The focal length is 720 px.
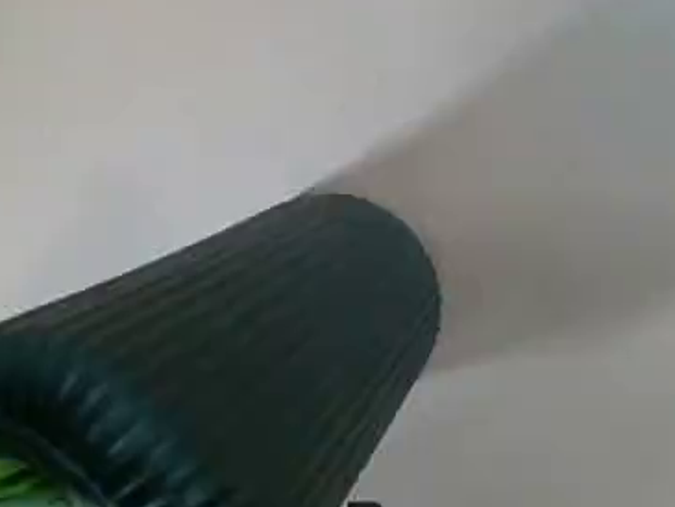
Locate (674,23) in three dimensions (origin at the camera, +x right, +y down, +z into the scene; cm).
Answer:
(10.5, -7.2, 23.3)

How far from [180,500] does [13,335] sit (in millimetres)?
43

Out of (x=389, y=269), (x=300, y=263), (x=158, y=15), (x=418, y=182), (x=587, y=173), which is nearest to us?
(x=300, y=263)

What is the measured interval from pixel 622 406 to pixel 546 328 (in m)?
0.038

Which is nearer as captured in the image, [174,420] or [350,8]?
[174,420]

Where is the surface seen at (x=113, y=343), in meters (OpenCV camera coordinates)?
(-0.040, 0.016, 0.123)

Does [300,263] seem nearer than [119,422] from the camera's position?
No

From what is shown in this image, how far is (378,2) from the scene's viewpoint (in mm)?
266

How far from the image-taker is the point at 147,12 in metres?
0.302

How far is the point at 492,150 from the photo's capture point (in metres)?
0.262

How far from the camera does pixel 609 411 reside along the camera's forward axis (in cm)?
26.7

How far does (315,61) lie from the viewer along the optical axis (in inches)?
11.01

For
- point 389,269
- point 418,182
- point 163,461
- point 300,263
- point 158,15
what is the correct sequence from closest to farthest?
point 163,461, point 300,263, point 389,269, point 418,182, point 158,15

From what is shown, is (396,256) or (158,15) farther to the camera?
(158,15)

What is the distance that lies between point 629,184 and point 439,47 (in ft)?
0.265

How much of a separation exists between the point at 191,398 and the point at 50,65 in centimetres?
25.8

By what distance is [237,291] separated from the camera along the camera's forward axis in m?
0.157

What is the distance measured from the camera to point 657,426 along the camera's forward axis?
0.262 meters

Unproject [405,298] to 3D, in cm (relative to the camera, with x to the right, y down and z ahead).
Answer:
(2.1, 1.5, 23.0)

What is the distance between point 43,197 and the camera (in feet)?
1.135

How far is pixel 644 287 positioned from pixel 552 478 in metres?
0.083

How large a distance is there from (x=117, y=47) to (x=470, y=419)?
21.8 centimetres

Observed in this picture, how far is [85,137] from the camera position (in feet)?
1.078
